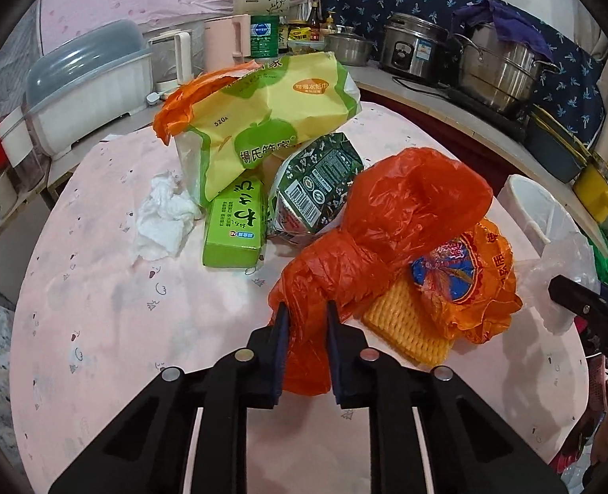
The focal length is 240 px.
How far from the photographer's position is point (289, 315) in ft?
0.37

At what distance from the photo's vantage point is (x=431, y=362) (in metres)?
0.13

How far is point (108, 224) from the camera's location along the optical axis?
0.21 m

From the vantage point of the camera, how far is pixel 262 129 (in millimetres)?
157

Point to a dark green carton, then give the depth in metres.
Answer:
[318,186], 0.189 metres

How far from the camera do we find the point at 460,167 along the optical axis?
0.11 meters

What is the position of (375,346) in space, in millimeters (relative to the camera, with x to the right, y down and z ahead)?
(48, 67, 150)

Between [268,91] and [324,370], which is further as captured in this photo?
[268,91]

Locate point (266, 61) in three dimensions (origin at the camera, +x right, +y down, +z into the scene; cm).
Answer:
(-13.2, -64.3, 65.9)

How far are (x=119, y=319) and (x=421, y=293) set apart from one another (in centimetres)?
23.0

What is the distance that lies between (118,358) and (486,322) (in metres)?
0.27

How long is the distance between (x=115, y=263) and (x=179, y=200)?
9.0 centimetres

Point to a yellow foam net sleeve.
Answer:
(405, 329)

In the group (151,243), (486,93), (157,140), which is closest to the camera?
(151,243)

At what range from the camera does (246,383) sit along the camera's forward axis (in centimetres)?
6.8

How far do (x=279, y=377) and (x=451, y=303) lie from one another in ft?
0.41

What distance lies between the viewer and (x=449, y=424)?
42mm

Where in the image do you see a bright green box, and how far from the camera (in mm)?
(236, 226), 177 mm

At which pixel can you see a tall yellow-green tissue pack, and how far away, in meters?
(266, 119), 0.154 meters

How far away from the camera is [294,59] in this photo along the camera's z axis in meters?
0.15

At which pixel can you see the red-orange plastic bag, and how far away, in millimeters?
[389,234], 123 millimeters

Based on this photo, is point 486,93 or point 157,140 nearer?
point 157,140

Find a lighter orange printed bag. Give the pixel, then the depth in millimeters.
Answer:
(476, 281), 135 millimeters
